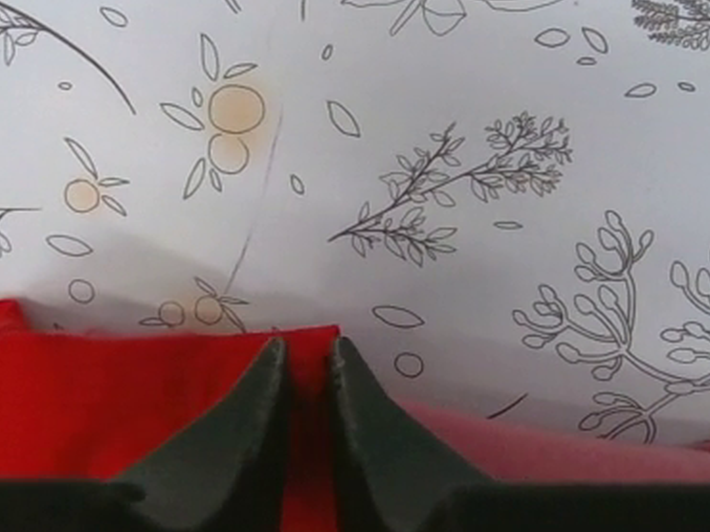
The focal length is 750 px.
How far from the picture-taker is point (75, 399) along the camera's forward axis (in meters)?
0.17

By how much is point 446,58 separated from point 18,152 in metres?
0.10

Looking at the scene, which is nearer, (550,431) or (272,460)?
(272,460)

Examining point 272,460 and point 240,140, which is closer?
point 272,460

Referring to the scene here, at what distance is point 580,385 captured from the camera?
0.17m

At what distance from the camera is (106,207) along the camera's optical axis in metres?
0.17

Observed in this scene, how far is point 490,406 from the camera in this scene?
0.17m

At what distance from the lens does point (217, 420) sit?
0.10 metres

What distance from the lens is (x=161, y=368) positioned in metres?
0.16

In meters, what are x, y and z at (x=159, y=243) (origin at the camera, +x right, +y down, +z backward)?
(-0.045, -0.005, -0.173)

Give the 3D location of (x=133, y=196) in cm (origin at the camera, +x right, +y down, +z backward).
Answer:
(-5.2, -1.6, -17.2)

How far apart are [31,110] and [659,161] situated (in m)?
0.14

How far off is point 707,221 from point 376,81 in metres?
0.08

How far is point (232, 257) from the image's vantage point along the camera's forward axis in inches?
6.76

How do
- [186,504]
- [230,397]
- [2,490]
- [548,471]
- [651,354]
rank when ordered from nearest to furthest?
[2,490] < [186,504] < [230,397] < [548,471] < [651,354]

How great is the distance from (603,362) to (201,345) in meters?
0.09

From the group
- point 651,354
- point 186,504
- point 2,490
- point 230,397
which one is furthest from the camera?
point 651,354

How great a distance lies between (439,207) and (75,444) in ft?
0.32

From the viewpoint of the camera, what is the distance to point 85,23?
6.61 inches

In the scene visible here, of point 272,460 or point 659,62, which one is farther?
point 659,62

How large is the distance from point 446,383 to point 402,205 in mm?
41

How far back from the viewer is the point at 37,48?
0.557 feet

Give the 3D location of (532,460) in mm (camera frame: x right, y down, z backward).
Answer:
(34, 37, -146)
